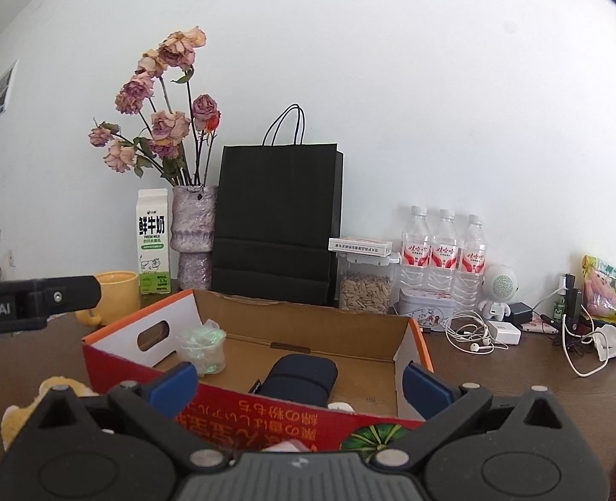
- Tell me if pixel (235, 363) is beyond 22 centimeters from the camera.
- Yes
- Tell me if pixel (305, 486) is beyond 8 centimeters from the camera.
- No
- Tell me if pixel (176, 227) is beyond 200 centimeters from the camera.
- No
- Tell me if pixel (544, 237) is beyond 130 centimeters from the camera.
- No
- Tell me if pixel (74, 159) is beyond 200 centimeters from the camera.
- No
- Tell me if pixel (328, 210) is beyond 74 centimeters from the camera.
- No
